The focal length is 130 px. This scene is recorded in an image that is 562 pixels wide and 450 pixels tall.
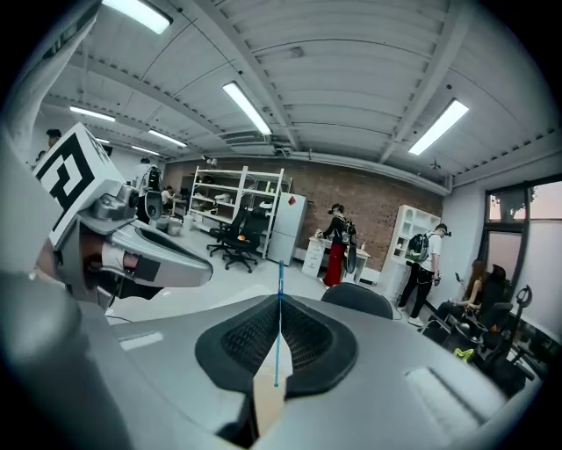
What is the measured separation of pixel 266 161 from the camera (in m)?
3.490

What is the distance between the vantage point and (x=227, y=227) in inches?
95.47

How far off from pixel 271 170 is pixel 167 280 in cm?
373.2

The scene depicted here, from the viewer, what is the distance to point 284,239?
2750 millimetres

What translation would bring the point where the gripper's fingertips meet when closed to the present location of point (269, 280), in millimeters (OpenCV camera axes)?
(-175, 766, 1977)

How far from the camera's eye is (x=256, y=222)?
8.685 feet

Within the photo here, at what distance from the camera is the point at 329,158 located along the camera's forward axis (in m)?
2.555

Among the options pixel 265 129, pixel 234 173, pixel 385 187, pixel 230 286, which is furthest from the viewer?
pixel 234 173

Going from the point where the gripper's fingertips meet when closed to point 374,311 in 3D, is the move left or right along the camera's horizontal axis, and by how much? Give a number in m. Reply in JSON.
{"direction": "right", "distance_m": 0.546}

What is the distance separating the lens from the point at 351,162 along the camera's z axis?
2.401m

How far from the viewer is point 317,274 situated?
2713 millimetres

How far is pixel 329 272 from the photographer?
2147 millimetres

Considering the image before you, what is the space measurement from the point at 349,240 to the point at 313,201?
1.428 metres

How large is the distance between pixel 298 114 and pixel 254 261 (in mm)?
2876

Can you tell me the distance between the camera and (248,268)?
7.170ft

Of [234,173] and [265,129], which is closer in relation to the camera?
[265,129]

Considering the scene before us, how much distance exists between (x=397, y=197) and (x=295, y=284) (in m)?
2.865

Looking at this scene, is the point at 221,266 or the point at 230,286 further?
the point at 221,266

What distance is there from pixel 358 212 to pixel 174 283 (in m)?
3.236

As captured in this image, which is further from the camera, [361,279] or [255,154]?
[255,154]

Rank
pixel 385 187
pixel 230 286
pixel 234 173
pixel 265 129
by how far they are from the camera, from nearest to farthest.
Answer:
pixel 230 286
pixel 265 129
pixel 385 187
pixel 234 173

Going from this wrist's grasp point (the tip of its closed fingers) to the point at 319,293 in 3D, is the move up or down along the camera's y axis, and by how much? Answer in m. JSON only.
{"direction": "down", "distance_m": 0.966}

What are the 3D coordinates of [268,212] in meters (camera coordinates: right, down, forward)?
(-0.256, -0.377, 2.791)

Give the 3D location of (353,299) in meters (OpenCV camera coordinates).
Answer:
(0.432, 0.409, 0.684)

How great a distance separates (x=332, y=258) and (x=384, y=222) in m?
1.600

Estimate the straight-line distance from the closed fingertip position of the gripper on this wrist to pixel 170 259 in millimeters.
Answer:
97

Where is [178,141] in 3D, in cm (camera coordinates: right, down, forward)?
(-304.4, -267.2, 299.1)
